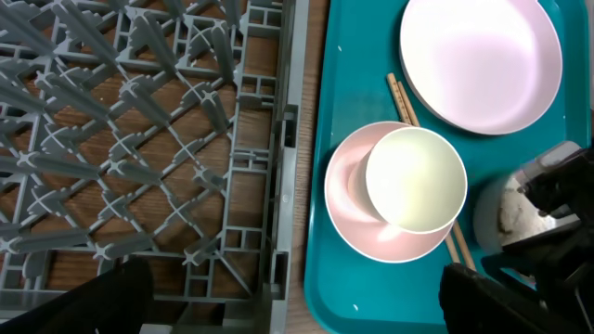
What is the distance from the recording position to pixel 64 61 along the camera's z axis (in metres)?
0.270

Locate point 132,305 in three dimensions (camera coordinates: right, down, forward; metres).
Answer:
(-0.047, 0.039, 0.084)

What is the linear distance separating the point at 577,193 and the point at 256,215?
237mm

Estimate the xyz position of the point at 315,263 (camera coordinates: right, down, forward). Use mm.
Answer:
(16, 90, 281)

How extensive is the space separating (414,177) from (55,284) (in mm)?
306

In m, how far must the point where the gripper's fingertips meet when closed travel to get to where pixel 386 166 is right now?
0.141

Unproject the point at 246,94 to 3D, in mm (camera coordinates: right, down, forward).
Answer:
(-46, -66, 271)

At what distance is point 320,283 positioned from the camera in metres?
0.284

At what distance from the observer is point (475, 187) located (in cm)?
31.7

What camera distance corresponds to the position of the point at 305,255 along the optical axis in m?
0.287

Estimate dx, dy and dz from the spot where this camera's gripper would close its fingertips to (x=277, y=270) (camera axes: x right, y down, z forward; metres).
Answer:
(-0.013, 0.036, 0.108)

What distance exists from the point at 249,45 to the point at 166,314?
261 mm

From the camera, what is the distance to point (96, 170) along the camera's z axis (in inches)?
9.95

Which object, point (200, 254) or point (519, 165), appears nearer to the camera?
point (200, 254)

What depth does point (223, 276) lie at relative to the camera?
26.5 cm

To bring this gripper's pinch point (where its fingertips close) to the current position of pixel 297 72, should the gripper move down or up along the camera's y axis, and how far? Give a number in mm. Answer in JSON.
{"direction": "up", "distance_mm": 97}

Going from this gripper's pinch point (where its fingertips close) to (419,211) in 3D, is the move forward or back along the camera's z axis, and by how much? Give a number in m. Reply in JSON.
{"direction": "forward", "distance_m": 0.121}

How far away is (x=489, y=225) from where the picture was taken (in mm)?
282

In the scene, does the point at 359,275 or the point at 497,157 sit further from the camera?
the point at 497,157

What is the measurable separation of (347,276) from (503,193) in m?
0.163

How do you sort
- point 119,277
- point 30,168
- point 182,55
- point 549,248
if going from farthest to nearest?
point 182,55 > point 30,168 > point 549,248 > point 119,277

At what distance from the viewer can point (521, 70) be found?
340 mm

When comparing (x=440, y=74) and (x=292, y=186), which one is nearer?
(x=292, y=186)

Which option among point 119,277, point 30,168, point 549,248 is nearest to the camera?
point 119,277

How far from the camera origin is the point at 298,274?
284 millimetres

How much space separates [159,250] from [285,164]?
0.488ft

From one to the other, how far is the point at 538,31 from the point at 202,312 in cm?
46.4
